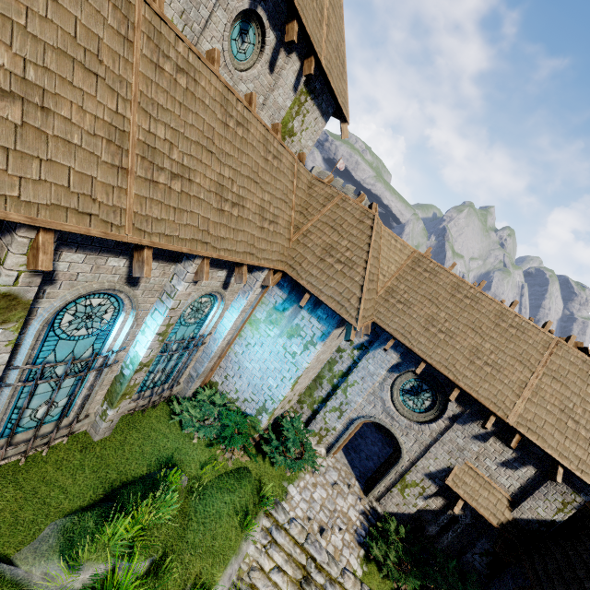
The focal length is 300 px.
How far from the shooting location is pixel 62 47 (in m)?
3.64

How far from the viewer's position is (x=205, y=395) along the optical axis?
10.4 metres

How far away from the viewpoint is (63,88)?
3.69m

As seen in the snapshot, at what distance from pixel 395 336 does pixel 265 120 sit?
28.6ft

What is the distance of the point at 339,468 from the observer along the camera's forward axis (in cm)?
1232

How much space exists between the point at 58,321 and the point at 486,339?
12.6 m

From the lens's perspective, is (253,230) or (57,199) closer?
(57,199)

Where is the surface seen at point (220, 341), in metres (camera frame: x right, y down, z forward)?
(-2.45, 1.53, 9.73)

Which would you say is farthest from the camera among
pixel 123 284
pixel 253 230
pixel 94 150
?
pixel 253 230

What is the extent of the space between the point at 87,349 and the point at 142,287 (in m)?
1.77

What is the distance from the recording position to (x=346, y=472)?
12359mm

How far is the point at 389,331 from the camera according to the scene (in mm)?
11055

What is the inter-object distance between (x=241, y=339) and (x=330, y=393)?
15.2ft

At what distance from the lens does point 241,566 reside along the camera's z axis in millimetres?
8320

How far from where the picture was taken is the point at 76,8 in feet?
12.4

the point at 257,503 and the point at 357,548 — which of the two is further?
the point at 357,548

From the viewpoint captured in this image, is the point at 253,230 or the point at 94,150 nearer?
the point at 94,150

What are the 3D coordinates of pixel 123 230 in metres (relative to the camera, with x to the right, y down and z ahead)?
(-2.65, -1.00, 4.54)

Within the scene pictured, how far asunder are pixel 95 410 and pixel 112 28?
7.99 meters

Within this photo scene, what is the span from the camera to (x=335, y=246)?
990 cm

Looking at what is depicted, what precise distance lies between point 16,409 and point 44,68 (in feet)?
19.6

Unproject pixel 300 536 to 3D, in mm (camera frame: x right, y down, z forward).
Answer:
(157, 7505, 9148)

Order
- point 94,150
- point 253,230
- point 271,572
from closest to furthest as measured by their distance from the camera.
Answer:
point 94,150 → point 253,230 → point 271,572
